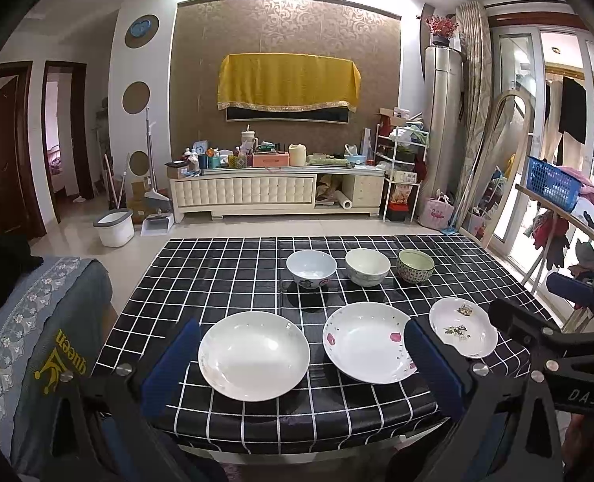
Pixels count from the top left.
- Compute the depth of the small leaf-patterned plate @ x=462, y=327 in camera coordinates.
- Depth: 0.41 m.
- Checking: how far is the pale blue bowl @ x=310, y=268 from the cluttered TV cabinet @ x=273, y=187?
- Close to 1.35 m.
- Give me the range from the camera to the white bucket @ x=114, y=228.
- About 1.36 m from the camera.
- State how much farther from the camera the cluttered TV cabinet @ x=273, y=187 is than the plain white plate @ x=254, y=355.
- I'd say 1.45 m.
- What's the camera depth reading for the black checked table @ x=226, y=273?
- 0.58 m or so.
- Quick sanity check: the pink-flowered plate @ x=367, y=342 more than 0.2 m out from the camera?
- yep
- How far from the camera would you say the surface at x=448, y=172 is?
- Around 1.84 m.
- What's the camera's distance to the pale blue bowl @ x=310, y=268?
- 0.58 m from the camera.
